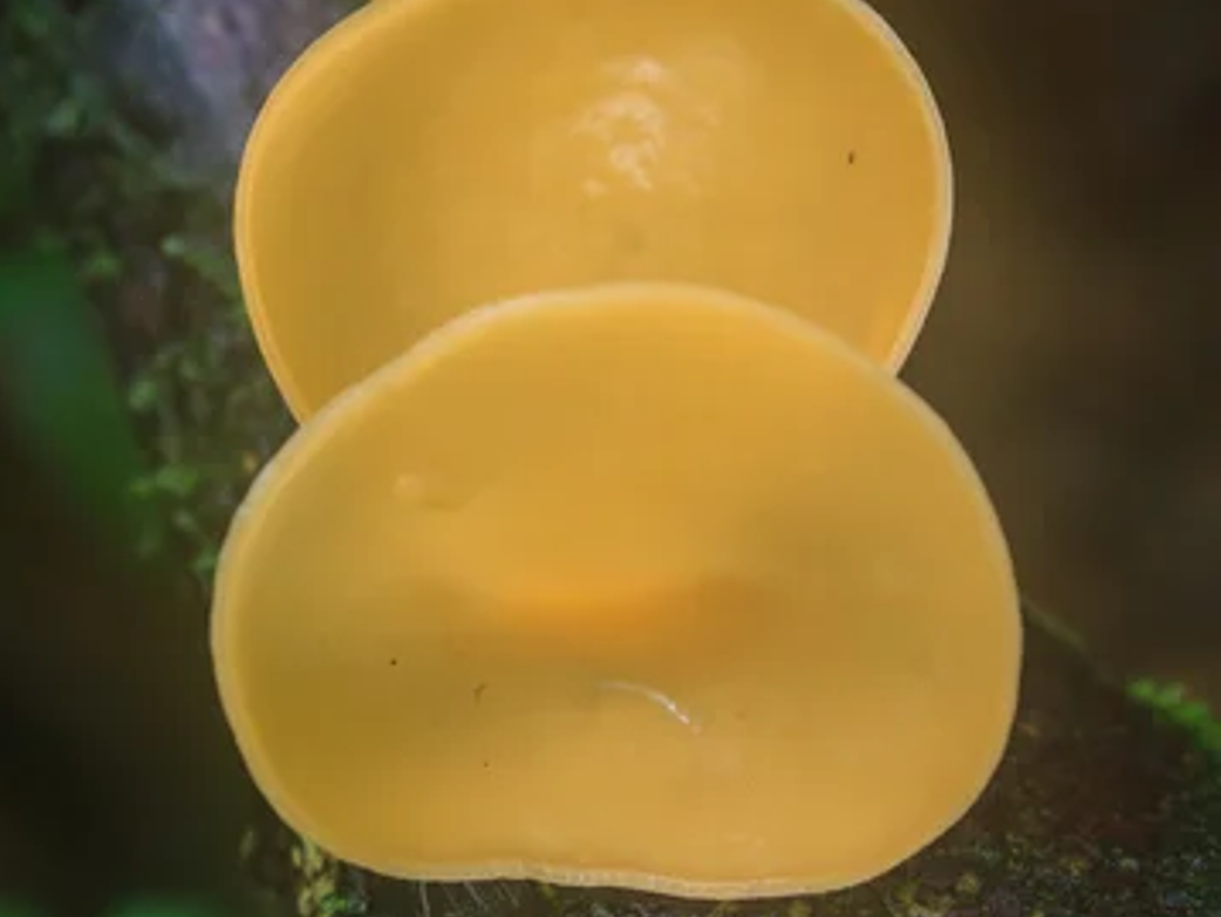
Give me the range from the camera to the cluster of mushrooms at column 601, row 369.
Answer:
11.1 centimeters.
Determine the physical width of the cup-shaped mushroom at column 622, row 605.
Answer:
3.2 centimeters.
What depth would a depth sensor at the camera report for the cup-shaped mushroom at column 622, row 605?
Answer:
11.7 centimeters.
